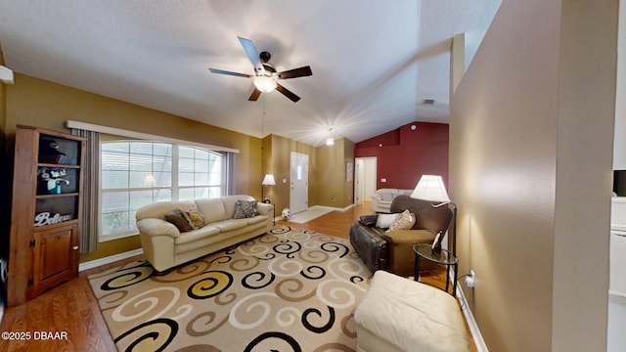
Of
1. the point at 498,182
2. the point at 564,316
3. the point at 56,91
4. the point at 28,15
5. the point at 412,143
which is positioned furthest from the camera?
the point at 412,143

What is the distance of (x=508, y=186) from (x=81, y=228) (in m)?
4.22

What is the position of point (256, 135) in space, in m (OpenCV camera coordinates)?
(-1.41, -1.02, 4.70)

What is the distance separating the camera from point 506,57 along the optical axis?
111cm

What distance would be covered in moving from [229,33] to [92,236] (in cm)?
301

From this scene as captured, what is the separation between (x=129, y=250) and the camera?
280 centimetres

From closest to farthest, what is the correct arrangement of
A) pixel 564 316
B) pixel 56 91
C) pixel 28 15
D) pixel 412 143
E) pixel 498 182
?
pixel 564 316, pixel 498 182, pixel 28 15, pixel 56 91, pixel 412 143

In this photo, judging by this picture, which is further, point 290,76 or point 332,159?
point 332,159

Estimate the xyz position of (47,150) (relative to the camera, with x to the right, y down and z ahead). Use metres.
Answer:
(-2.94, -0.29, 2.07)

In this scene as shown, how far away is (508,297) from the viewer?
3.42ft

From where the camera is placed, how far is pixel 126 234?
2.79 meters

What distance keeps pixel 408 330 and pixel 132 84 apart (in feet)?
12.3

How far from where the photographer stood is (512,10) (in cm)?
105

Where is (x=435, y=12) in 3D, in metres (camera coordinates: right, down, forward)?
(1.21, -1.61, 1.84)

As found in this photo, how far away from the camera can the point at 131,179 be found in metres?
2.86

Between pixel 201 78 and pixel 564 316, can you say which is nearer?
pixel 564 316

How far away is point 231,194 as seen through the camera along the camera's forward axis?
412 centimetres

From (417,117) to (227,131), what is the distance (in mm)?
5280

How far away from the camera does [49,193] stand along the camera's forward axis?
2.03 metres

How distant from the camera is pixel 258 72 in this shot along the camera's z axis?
6.73 feet

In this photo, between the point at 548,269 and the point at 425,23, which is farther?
the point at 425,23

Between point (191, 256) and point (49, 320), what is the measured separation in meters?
1.13

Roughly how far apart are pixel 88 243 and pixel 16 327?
3.42 ft
